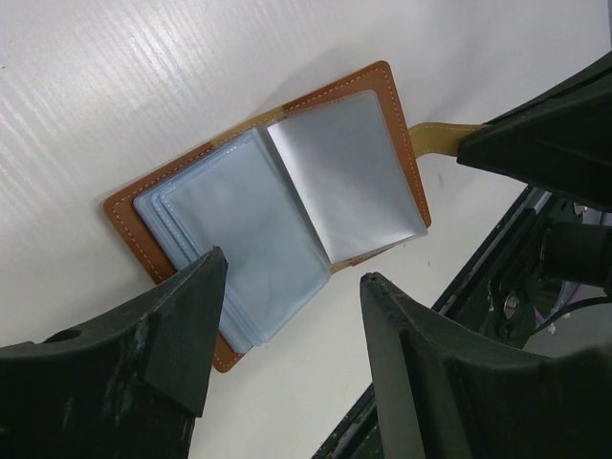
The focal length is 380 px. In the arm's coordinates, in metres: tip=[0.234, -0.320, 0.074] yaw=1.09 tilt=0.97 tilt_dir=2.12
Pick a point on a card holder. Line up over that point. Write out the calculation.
Card holder: at (373, 80)
Where the gripper would land: (242, 266)
Offset right in the image ≈ 0.060 m
Offset up in the image ≈ 0.093 m
Image right, in the arm's axes = (cos(yaw), sin(yaw)) = (cos(1.09), sin(1.09)) = (0.462, 0.887)
Image up, in the arm's axes = (-sin(yaw), cos(yaw)) = (-0.887, 0.462)
Move = offset right × image right + offset up × image up = 0.060 × (0.462, 0.887) + 0.093 × (-0.887, 0.462) = (-0.055, 0.096) m
New position = tip + move = (0.234, -0.320) + (-0.055, 0.096) = (0.179, -0.224) m
Length of the move = √((-0.055)² + 0.096²) = 0.111 m
Lined up to begin with (within 0.02 m)? 0.111 ≥ 0.02, so no
